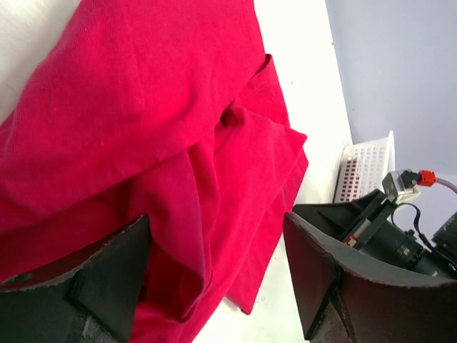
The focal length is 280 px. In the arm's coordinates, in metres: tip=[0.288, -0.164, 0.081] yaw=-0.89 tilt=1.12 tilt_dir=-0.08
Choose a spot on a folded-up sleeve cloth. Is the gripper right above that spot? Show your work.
Folded-up sleeve cloth: pixel (151, 114)
Where the gripper would land: (190, 213)
Offset right in the picture ≈ -0.010 m
Offset up in the picture ≈ 0.056 m
Picture right, in the arm's axes = (cos(yaw), sin(yaw)) = (cos(-0.89), sin(-0.89)) = (0.629, -0.777)
Picture up, in the arm's axes = (-sin(yaw), cos(yaw)) = (0.777, 0.629)
Move = offset right × picture right + offset up × picture up = -0.010 × (0.629, -0.777) + 0.056 × (0.777, 0.629) = (0.037, 0.043) m
New position = tip + move = (0.288, -0.164) + (0.037, 0.043) = (0.325, -0.121) m
Length of the move = √(0.037² + 0.043²) = 0.057 m
Lined up (within 0.02 m)? 0.057 ≥ 0.02, so no
